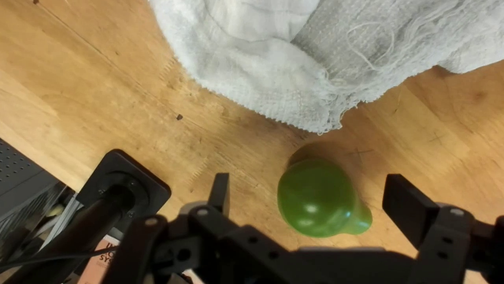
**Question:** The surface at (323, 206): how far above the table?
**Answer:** Around 6.2 cm

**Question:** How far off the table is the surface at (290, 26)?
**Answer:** Around 4.4 cm

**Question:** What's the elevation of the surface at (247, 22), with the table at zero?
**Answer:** Around 4.3 cm

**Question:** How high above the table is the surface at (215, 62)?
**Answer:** Around 4.7 cm

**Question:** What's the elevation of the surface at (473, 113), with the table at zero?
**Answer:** Around 0.0 cm

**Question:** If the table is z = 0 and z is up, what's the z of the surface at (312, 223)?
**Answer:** Around 6.6 cm

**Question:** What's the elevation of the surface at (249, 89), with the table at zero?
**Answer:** Around 5.0 cm

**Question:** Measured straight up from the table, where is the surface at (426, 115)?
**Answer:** Around 0.0 cm

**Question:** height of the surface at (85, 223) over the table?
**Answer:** Around 6.7 cm

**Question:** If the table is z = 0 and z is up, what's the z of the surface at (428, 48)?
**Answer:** Around 5.3 cm

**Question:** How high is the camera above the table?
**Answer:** Around 24.8 cm

